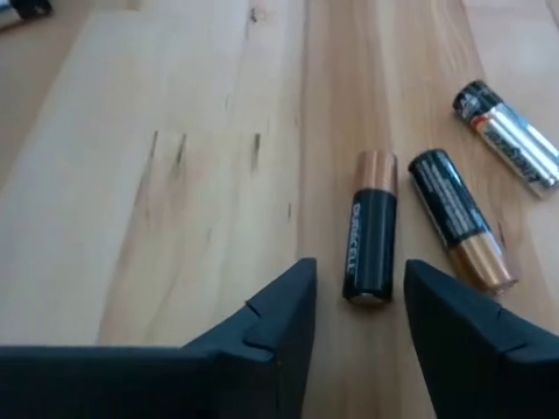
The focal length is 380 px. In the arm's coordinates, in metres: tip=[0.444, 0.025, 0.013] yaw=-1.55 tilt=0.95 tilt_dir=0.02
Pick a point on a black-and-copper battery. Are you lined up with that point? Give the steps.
Black-and-copper battery: pixel (369, 228)
Going straight down, the gripper lands at: (364, 279)
Gap right in the picture ≈ 0.001 m
Gap up in the picture ≈ 0.011 m
Picture right, in the arm's axes = (cos(yaw), sin(yaw)) = (cos(-1.55), sin(-1.55)) = (0.021, -1.000)
Picture up, in the arm's axes = (-sin(yaw), cos(yaw)) = (1.000, 0.021)
Move = gap right × picture right + gap up × picture up = 0.001 × (0.021, -1.000) + 0.011 × (1.000, 0.021) = (0.011, -0.001) m
Goal = tip + move = (0.444, 0.025) + (0.011, -0.001) = (0.455, 0.024) m
Distance to move = √(0.011² + (-0.001)²) = 0.011 m
Lined up (within 0.02 m)? 0.011 < 0.02, so yes
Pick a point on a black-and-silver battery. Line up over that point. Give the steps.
Black-and-silver battery: pixel (516, 135)
Going straight down, the gripper lands at: (364, 279)
Gap right in the picture ≈ 0.054 m
Gap up in the picture ≈ 0.049 m
Picture right, in the arm's axes = (cos(yaw), sin(yaw)) = (cos(-1.55), sin(-1.55)) = (0.021, -1.000)
Picture up, in the arm's axes = (-sin(yaw), cos(yaw)) = (1.000, 0.021)
Move = gap right × picture right + gap up × picture up = 0.054 × (0.021, -1.000) + 0.049 × (1.000, 0.021) = (0.050, -0.053) m
Goal = tip + move = (0.444, 0.025) + (0.050, -0.053) = (0.494, -0.028) m
Distance to move = √(0.050² + (-0.053)²) = 0.073 m
Lined up before moving (within 0.02 m)? 0.073 ≥ 0.02, so no
